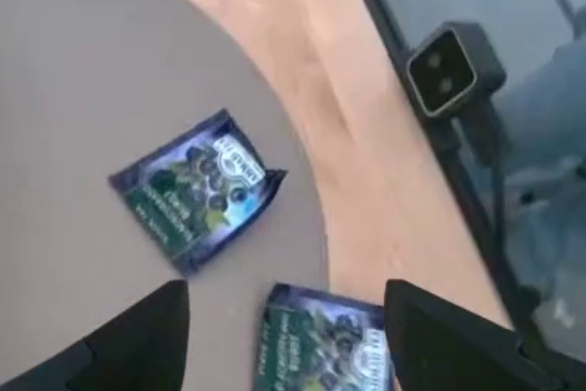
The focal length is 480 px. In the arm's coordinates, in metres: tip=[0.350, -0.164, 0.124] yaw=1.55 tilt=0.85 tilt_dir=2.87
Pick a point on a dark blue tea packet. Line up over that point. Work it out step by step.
Dark blue tea packet: pixel (198, 189)
Spot straight below the gripper: (192, 383)
Error right in the picture ~ -0.004 m
Error up in the picture ~ 0.095 m
Picture right, in the arm's axes = (cos(yaw), sin(yaw)) = (cos(1.55), sin(1.55)) = (0.021, 1.000)
Picture up, in the arm's axes = (-sin(yaw), cos(yaw)) = (-1.000, 0.021)
Move = error right * picture right + error up * picture up = -0.004 * (0.021, 1.000) + 0.095 * (-1.000, 0.021) = (-0.095, -0.002) m
New position = tip + move = (0.350, -0.164) + (-0.095, -0.002) = (0.255, -0.166) m
Length of the move = sqrt((-0.095)**2 + (-0.002)**2) = 0.095 m
Lined up before moving (within 0.02 m)? 0.095 >= 0.02, so no
